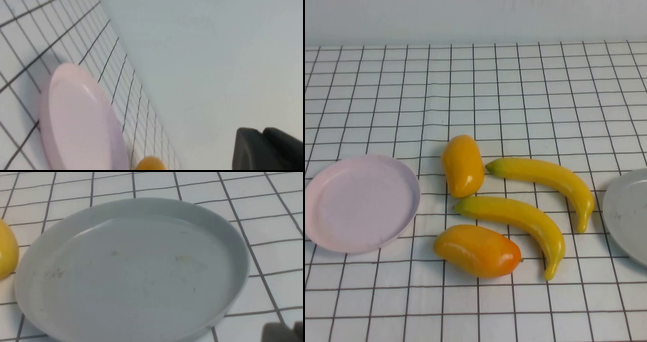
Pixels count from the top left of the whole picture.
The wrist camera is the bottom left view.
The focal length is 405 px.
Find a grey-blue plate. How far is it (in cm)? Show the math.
Location: (132, 280)
Endpoints: (15, 277), (247, 277)
Span in pixels = 247 - 15 = 232 px
True span ~ 18.4 cm
Distance from the camera = focal length * true span / span in pixels = 405 * 18.4 / 232 = 32.1 cm
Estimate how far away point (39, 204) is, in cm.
45.1
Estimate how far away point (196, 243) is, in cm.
36.3
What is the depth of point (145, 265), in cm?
35.0
